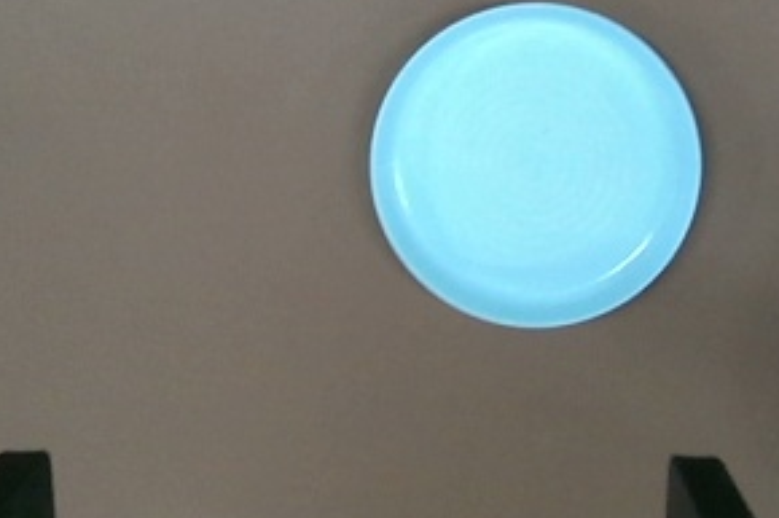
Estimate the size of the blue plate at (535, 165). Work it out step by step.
Physical size ≈ 18.8 cm
Opposite edges: (419, 282), (651, 50)
Size in the image = √((651 - 419)² + (282 - 50)²) = 328 px
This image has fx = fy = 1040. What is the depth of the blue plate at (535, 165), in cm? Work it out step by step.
Distance = focal length · physical size / size in the image = 1040 · 18.8 / 328 = 59.6 cm
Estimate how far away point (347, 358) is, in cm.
63.5
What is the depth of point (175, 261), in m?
0.641
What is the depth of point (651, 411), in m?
0.618
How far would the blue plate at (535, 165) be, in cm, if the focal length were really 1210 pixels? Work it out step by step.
Distance = focal length · physical size / size in the image = 1210 · 18.8 / 328 = 69.4 cm
